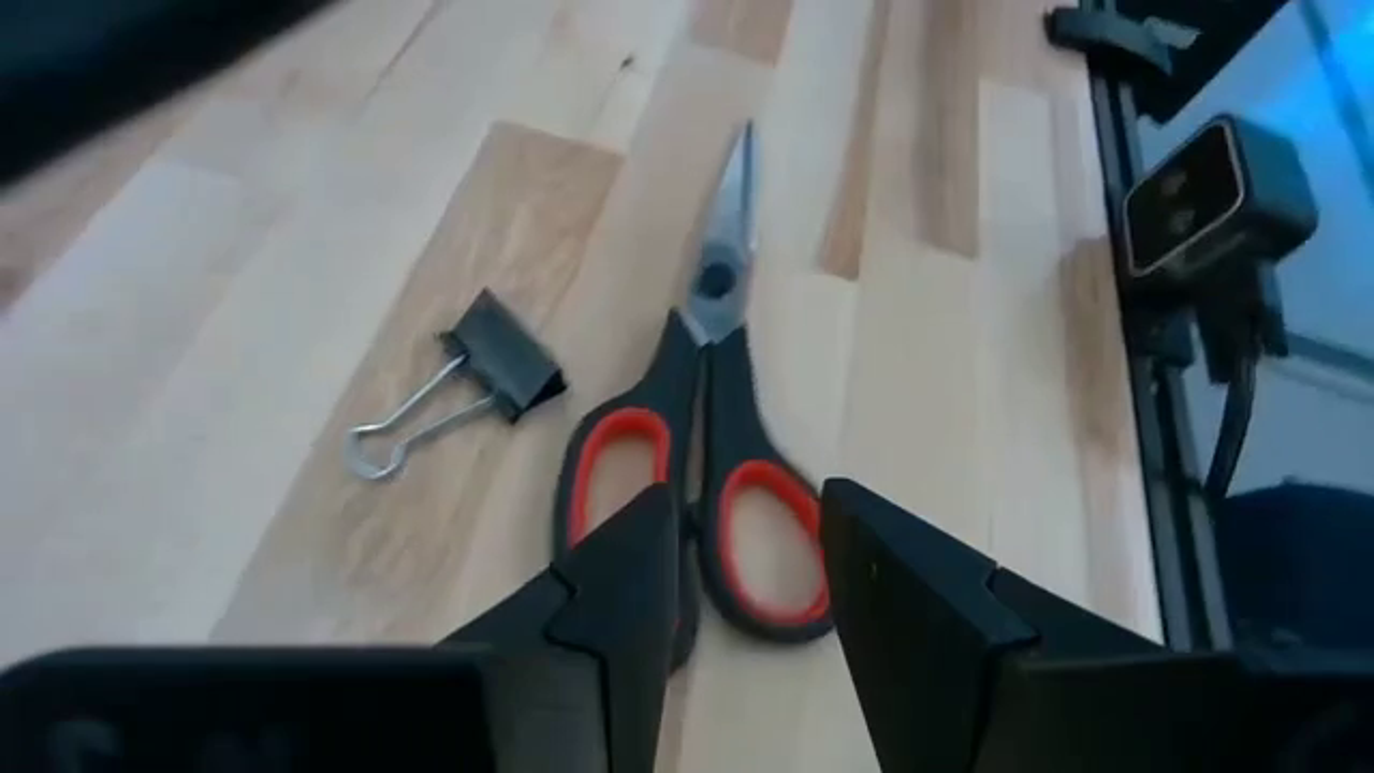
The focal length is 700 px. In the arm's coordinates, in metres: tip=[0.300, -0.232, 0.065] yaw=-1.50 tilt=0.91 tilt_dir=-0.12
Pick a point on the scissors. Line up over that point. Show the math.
Scissors: at (703, 363)
Spot straight below the gripper: (662, 623)
Gap right in the image ~ 0.009 m
Gap up in the image ~ 0.074 m
Image right, in the arm's axes = (cos(yaw), sin(yaw)) = (cos(-1.50), sin(-1.50)) = (0.071, -0.997)
Image up, in the arm's axes = (-sin(yaw), cos(yaw)) = (0.997, 0.071)
Move = gap right * image right + gap up * image up = 0.009 * (0.071, -0.997) + 0.074 * (0.997, 0.071) = (0.074, -0.004) m
Target = tip + move = (0.300, -0.232) + (0.074, -0.004) = (0.374, -0.236) m
Distance to move = sqrt(0.074**2 + (-0.004)**2) = 0.074 m
Lined up before moving (within 0.02 m)? 0.074 >= 0.02, so no
